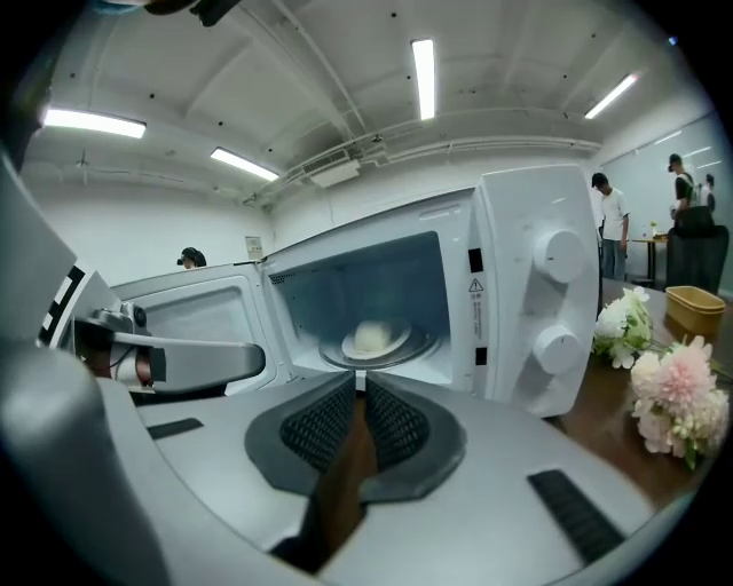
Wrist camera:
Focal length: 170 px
depth from camera for the pale dish seen at x=375, y=337

11.5 inches.

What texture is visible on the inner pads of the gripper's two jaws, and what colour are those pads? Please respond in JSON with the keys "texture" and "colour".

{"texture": "mesh-like grid", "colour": "black"}

Find the distance between point x=351, y=294 and point x=396, y=196.

125.0 inches.

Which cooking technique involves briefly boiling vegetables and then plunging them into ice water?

Blanching

What's the straight distance from point x=414, y=210 over to the pale dish seen at x=375, y=337?

8.2 inches.

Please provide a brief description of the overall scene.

A grey gripper with dark pads is positioned in front of an open white microwave, inside which a pale item rests on a plate. Flowers and a yellowish container stand on the dark brown table to the right. Several people are visible in the background of a white-walled room lit by ceiling lights.

